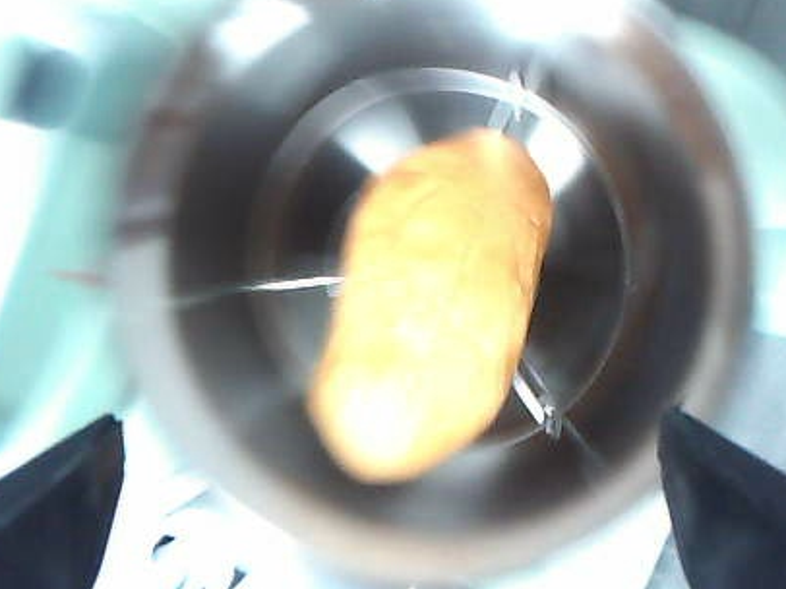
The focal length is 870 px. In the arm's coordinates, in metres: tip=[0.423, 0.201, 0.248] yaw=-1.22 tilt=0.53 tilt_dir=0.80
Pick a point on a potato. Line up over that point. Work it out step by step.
Potato: pixel (446, 233)
Where the gripper would land: (476, 395)
Error right in the image ≈ -0.006 m
Error up in the image ≈ 0.037 m
Image right, in the arm's axes = (cos(yaw), sin(yaw)) = (cos(-1.22), sin(-1.22)) = (0.344, -0.939)
Image up, in the arm's axes = (-sin(yaw), cos(yaw)) = (0.939, 0.344)
Move = error right × image right + error up × image up = -0.006 × (0.344, -0.939) + 0.037 × (0.939, 0.344) = (0.033, 0.018) m
New position = tip + move = (0.423, 0.201) + (0.033, 0.018) = (0.456, 0.219) m
Distance to move = √(0.033² + 0.018²) = 0.038 m
Already lined up (within 0.02 m)? 0.038 ≥ 0.02, so no
